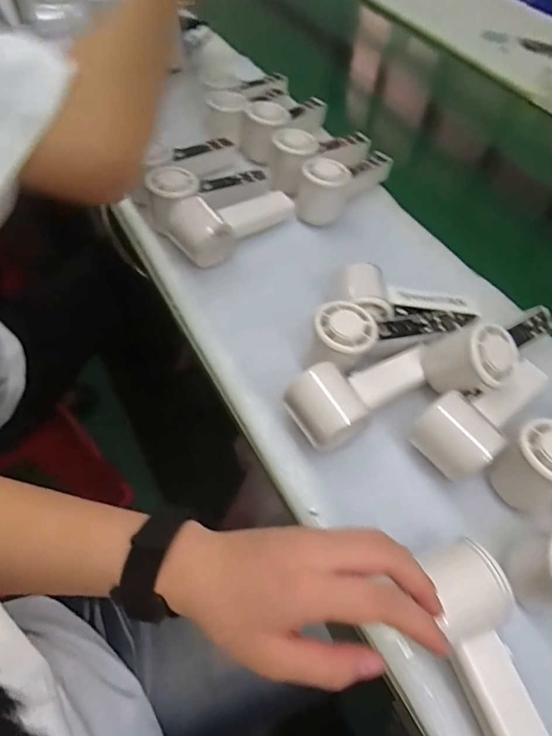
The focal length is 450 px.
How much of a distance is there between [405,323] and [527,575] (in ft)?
0.753

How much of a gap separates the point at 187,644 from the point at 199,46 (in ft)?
2.954

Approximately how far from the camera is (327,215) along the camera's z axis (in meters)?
0.562

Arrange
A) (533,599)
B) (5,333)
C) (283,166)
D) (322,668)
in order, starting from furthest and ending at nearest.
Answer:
(5,333) → (283,166) → (533,599) → (322,668)

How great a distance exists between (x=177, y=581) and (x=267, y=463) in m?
0.158

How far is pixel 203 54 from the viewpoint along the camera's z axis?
2.644ft

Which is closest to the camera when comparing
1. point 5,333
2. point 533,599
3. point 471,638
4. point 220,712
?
point 471,638

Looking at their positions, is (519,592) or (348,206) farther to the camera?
(348,206)

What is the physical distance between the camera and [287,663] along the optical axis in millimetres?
221

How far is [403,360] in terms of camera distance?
16.39 inches

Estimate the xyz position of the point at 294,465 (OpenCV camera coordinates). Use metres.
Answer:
(0.015, 0.082, 0.380)

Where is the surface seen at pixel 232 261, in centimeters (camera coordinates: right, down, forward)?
(-5.2, -12.6, 53.1)

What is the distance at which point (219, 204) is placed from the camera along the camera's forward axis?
0.522 meters

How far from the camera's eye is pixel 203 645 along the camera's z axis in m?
0.360

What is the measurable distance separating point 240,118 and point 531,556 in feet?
1.996

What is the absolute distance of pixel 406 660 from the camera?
30.4 cm

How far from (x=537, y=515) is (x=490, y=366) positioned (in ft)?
0.404

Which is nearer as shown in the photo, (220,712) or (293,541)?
(293,541)

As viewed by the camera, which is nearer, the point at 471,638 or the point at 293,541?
the point at 293,541

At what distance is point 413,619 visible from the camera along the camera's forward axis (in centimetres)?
21.6

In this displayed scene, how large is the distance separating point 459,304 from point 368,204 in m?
0.182

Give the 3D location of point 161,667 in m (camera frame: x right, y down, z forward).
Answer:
(-0.092, 0.240, 0.361)

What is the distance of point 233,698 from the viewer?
357 mm
